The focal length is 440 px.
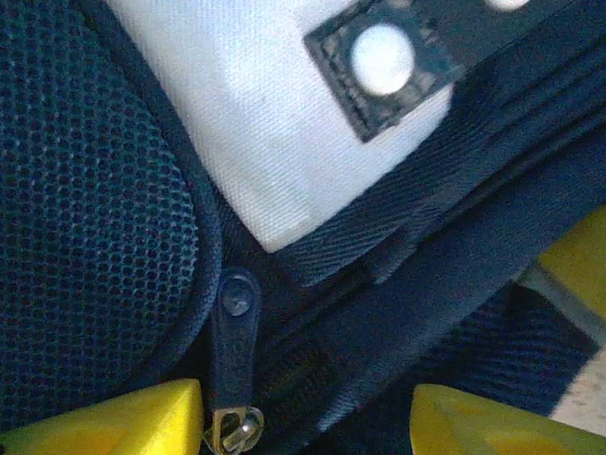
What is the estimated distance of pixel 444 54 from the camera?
0.105m

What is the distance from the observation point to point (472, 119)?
11.0 cm

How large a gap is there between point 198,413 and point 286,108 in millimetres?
66

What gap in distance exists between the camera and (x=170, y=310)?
92mm

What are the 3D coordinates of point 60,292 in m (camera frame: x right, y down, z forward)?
(-0.047, 0.013, 0.083)

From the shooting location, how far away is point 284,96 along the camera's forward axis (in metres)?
0.094

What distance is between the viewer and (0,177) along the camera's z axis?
3.08 inches

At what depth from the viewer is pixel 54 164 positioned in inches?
3.20

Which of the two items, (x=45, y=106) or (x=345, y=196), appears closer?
(x=45, y=106)

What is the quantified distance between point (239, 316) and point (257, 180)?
30 millimetres

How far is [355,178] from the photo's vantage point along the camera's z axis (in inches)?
4.07

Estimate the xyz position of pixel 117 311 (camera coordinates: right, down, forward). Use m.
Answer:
(-0.038, 0.017, 0.088)

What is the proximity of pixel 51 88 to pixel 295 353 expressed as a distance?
76 mm

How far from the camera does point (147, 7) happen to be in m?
0.084

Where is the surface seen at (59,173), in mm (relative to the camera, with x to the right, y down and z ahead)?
(-45, -10, 81)

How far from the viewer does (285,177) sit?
9.7 cm

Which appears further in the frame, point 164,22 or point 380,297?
point 380,297

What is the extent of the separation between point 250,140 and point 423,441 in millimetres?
70

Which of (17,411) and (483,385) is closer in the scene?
(17,411)

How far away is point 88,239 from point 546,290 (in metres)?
0.119
